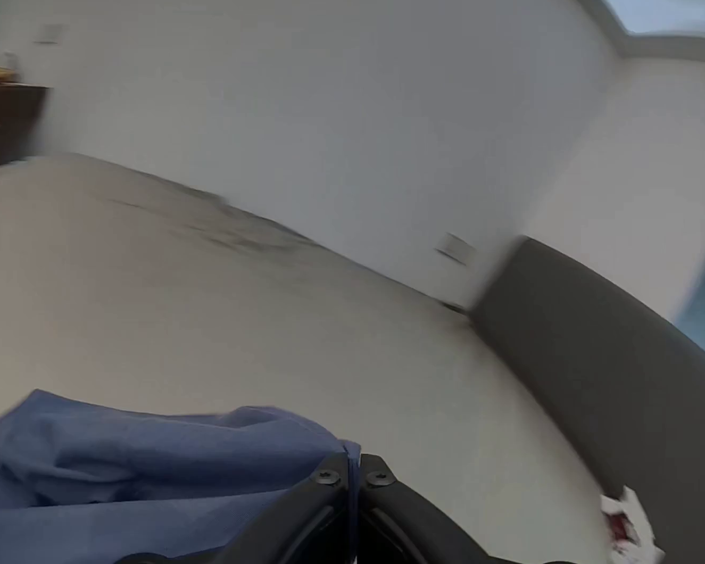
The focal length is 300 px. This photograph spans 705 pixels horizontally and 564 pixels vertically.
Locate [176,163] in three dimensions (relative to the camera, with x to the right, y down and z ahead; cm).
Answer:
(-65.5, -46.3, 97.4)

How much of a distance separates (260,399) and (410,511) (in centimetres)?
34.5

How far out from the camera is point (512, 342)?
1.111 metres

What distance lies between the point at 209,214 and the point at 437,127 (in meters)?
0.904

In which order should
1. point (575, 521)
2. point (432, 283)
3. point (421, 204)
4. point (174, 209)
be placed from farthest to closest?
1. point (432, 283)
2. point (421, 204)
3. point (174, 209)
4. point (575, 521)

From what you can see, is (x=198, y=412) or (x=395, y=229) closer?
(x=198, y=412)

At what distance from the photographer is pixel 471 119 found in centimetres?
109.6

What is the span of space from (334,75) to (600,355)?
4.330ft

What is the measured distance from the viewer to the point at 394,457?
0.382 meters

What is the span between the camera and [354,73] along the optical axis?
0.964 metres

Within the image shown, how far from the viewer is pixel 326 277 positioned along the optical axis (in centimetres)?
91.2

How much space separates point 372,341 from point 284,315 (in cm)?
21.4

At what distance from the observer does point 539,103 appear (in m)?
1.087

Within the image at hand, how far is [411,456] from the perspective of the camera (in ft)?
1.310

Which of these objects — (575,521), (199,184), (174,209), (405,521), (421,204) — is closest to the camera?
(405,521)

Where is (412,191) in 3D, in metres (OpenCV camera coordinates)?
(0.241, -0.374, 1.192)

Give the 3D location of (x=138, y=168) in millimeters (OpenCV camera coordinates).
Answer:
(-821, -464, 943)

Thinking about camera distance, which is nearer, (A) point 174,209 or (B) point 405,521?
(B) point 405,521

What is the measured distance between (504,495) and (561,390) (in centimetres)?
62.2

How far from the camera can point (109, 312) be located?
1.129 feet

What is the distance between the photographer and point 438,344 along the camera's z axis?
0.887 meters

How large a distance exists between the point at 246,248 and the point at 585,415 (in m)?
1.143

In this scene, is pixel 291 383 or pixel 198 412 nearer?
pixel 198 412
